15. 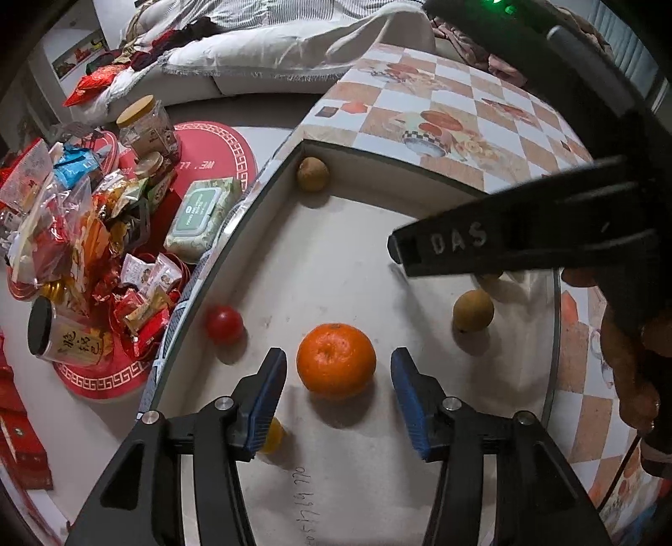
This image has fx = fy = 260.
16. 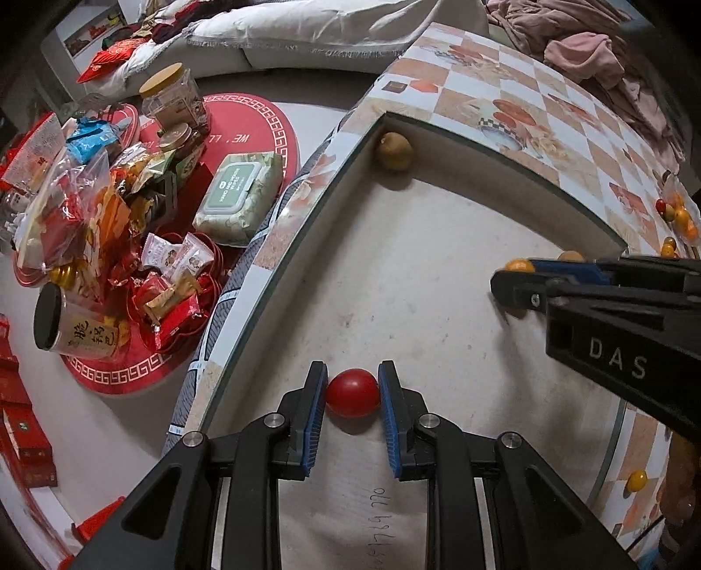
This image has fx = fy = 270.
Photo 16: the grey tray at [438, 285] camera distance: 14.3 centimeters
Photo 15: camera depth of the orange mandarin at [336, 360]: 11.2 centimeters
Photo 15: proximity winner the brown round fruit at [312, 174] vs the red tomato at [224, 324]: the red tomato
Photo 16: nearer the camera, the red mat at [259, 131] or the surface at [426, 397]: the surface at [426, 397]
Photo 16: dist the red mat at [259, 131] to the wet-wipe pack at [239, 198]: 23.8 centimeters
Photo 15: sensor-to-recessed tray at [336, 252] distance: 17.1 centimeters
